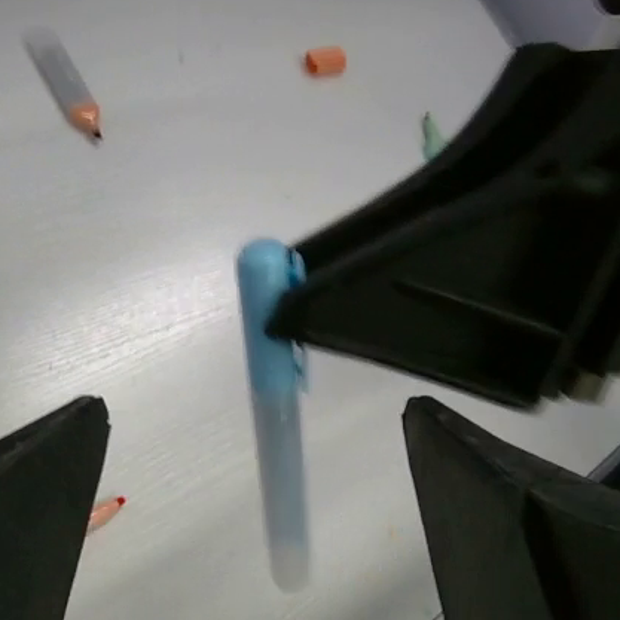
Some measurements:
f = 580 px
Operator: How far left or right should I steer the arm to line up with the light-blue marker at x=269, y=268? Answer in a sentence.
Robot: The lateral shift required before the jaws line up with the light-blue marker at x=269, y=268 is 0.4 centimetres to the right.
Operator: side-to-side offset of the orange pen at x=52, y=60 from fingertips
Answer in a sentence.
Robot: Seen from the wrist camera, the orange pen at x=52, y=60 is offset from the fingertips by 17.1 centimetres to the left.
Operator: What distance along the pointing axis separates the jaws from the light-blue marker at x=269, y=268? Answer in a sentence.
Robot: The along-axis distance from the fingertips to the light-blue marker at x=269, y=268 works out to 3.5 centimetres.
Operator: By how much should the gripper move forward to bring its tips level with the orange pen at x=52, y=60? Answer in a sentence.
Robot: Counting only the direction the gripper points, the orange pen at x=52, y=60 is ahead of the jaw tips by 38.4 centimetres.
